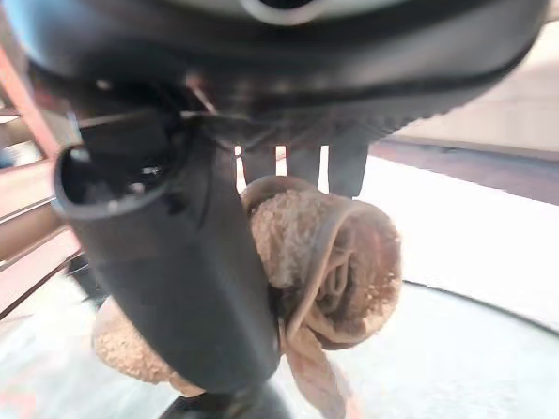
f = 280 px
Which one's nearer, the spot at (262, 412) or the spot at (211, 263)? The spot at (211, 263)
Please determine whether the spot at (266, 367) is closer to the camera than the spot at (389, 124). Return a boolean. False
Depth reading at the spot at (127, 97)? Roughly 5.4 centimeters
I'd like the distance from the camera to the spot at (138, 277). Roughly 6.5 centimeters
How far is the spot at (266, 367) to the spot at (127, 97)? Roughly 8.6 centimeters
How far does the camera sit from the spot at (246, 141)? Roughly 6.8 centimeters
need distance the spot at (262, 412) to the spot at (138, 277) Roughly 12.3 centimeters
